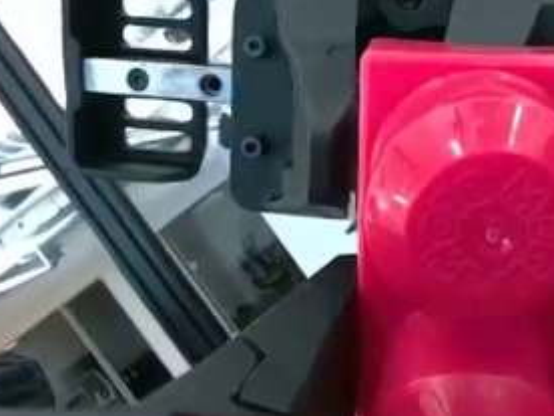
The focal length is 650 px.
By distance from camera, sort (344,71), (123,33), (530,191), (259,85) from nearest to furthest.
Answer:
(530,191) → (344,71) → (259,85) → (123,33)

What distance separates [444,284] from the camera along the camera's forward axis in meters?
0.075

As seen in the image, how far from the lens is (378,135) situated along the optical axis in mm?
86

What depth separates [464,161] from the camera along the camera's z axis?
0.070 meters

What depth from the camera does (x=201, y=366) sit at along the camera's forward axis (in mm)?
70

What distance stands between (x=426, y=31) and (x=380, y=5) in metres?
0.013

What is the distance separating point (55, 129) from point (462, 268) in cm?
59.5

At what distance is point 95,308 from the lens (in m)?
4.871

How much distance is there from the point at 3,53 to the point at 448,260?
0.626 m

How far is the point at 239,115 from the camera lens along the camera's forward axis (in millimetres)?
169

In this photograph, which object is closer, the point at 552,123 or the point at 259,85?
the point at 552,123

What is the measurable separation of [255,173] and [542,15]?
0.081 meters

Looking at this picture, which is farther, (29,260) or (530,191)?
(29,260)

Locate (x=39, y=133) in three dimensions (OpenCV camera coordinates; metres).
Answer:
(-0.209, -0.068, 0.623)

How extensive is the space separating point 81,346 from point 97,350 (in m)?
0.117

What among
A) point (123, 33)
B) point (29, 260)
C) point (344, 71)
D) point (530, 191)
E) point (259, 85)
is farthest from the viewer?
point (29, 260)

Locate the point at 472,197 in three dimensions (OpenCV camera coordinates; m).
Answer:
(0.022, -0.001, 0.071)

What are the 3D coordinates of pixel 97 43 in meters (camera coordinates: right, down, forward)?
(-0.048, -0.045, 0.186)

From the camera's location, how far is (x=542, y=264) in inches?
2.85

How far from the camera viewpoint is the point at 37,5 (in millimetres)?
3497

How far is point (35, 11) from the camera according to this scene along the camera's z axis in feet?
11.459

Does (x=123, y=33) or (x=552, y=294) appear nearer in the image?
(x=552, y=294)
